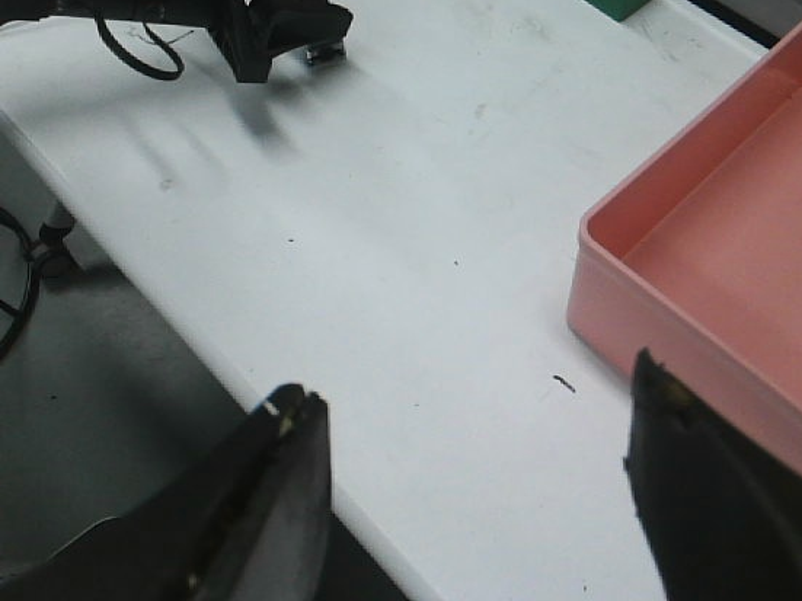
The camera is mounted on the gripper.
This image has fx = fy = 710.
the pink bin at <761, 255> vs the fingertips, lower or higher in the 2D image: higher
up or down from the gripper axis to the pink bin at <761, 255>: down
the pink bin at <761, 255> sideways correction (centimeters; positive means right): +19.1
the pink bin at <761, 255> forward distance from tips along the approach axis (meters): 0.341
